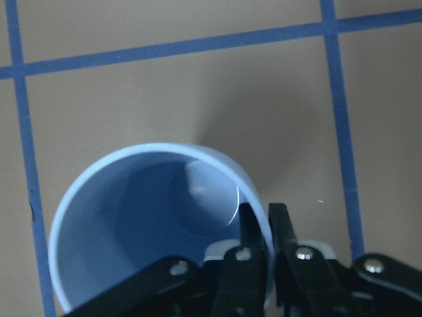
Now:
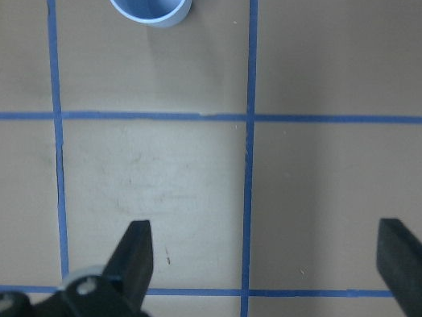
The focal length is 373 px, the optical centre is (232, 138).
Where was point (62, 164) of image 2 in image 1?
out of view
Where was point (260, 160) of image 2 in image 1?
out of view
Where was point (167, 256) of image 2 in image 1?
out of view
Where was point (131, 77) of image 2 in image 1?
hidden
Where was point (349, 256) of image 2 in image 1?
out of view
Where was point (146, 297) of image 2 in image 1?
out of view
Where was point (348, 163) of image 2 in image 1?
out of view
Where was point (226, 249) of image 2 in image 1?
out of view
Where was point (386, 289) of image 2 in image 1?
out of view
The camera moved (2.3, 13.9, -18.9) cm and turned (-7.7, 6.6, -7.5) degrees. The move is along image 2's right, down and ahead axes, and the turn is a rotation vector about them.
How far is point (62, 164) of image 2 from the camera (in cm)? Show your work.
In image 1: out of view, so can't triangulate
Depth ≈ 47.6 cm
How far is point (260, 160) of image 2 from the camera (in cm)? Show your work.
In image 1: out of view, so can't triangulate
Depth ≈ 47.7 cm
